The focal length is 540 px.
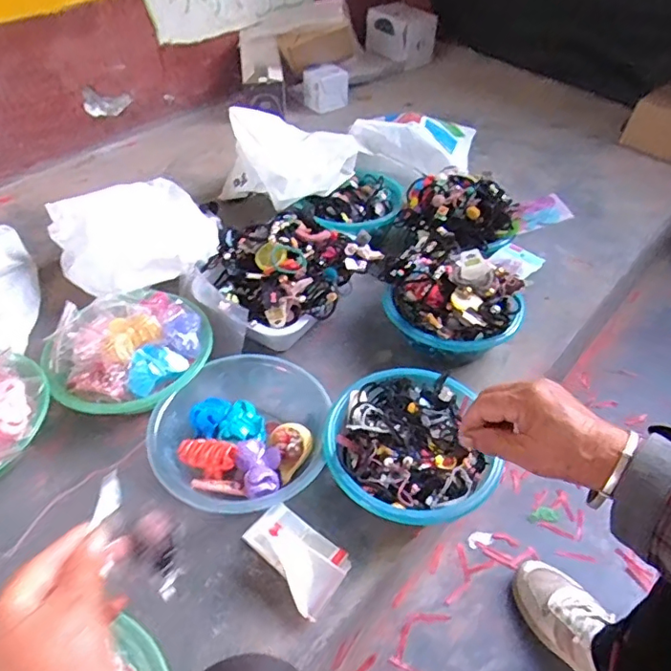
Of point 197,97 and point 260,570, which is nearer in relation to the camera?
point 260,570

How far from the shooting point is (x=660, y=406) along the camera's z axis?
1.072m

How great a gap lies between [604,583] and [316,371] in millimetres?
555

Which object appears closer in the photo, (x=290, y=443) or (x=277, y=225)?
(x=290, y=443)

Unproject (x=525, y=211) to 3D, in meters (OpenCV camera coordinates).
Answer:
(0.361, -0.235, 1.029)

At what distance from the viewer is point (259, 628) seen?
0.609 metres

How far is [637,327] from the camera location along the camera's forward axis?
1.217m

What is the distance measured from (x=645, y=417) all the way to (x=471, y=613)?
1.716ft

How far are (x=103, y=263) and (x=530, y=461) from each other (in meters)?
0.824

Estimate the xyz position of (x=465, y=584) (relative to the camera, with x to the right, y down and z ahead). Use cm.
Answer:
(19.9, 37.9, 82.5)

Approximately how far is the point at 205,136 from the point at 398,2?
0.904 metres

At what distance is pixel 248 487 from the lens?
2.270 feet

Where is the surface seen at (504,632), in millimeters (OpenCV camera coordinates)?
(243, 427, 779)

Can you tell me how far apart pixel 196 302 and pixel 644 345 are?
3.128ft

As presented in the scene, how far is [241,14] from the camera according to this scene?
1598 millimetres

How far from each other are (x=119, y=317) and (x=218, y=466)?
279 millimetres

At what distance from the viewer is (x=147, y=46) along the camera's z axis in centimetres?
138.4

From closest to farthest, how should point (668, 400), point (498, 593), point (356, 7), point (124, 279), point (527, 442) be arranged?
point (527, 442)
point (498, 593)
point (124, 279)
point (668, 400)
point (356, 7)

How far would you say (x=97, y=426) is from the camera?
78.3cm

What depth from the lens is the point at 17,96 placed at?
1.216 m

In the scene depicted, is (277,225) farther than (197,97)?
No

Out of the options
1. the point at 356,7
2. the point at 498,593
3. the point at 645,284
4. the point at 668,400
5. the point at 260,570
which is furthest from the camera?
the point at 356,7

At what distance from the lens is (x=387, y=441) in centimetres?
70.0
